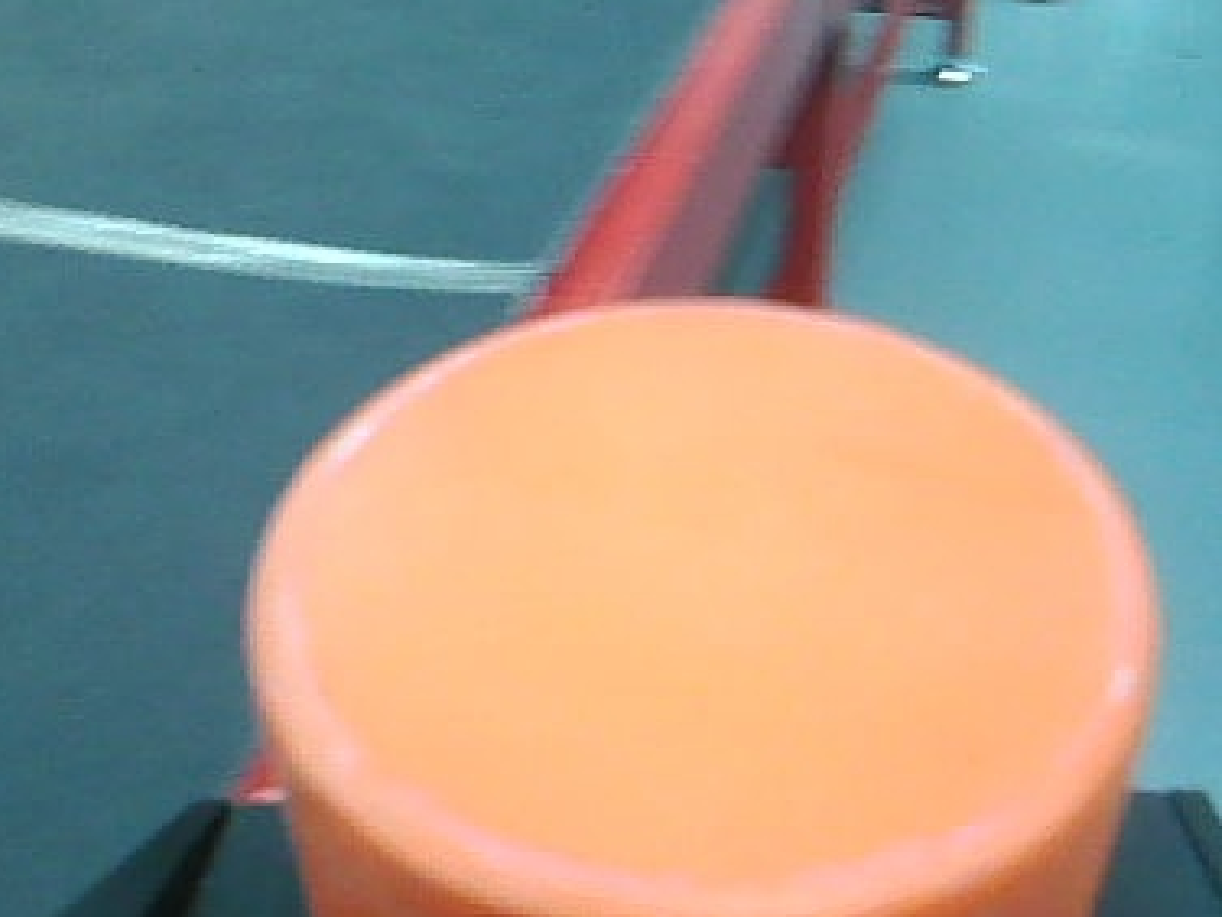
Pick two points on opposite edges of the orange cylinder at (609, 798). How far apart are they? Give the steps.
True size ~ 4.1 cm
Edge pixels: (290, 798), (1122, 798)
Size in the image = 1122 - 290 = 832 px
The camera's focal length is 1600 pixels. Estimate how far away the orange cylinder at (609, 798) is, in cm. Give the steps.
Depth = focal length * true size / size in the image = 1600 * 4.1 / 832 = 7.9 cm
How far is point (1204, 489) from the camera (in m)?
1.85
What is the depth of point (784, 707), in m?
0.08
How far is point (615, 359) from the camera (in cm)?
10.4
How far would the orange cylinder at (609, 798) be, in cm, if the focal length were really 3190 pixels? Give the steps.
Depth = focal length * true size / size in the image = 3190 * 4.1 / 832 = 15.7 cm
